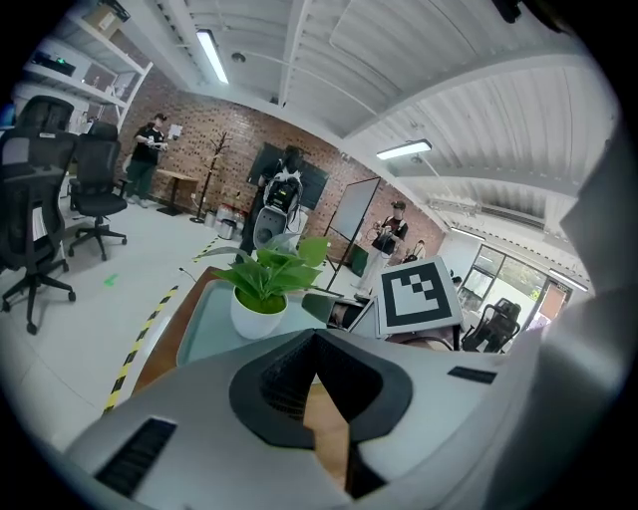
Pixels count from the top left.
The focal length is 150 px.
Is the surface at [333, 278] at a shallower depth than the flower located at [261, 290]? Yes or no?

No.

